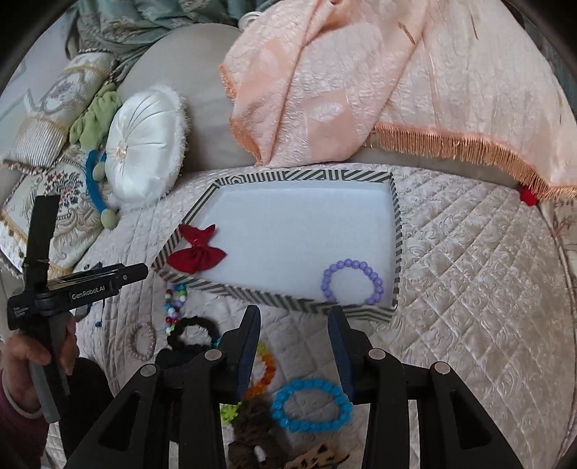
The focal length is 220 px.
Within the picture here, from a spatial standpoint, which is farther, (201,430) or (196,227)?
(196,227)

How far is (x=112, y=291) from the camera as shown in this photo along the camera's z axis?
0.148m

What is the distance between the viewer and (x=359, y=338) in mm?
89

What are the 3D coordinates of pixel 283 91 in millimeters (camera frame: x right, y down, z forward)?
(-13, -325, 352)

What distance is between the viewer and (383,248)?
0.261 m

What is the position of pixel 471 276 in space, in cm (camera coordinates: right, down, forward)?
(22.1, 2.5, 20.4)

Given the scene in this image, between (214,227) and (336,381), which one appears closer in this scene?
(336,381)

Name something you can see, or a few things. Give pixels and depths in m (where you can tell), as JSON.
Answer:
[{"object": "black scrunchie", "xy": [190, 331], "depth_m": 0.247}, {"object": "blue bracelet", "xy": [311, 406]}]

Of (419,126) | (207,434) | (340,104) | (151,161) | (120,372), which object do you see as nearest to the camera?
(207,434)

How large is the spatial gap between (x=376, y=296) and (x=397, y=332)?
0.045 meters

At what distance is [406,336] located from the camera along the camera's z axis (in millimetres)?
189

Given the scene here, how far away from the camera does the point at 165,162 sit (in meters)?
0.464

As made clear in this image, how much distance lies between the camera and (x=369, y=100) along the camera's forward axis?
0.957 feet

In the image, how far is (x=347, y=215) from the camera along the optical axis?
0.312 metres

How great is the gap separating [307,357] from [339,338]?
0.123 m

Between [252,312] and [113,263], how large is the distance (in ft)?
1.603

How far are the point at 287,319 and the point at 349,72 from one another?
16.19 inches

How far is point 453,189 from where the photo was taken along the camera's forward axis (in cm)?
30.4
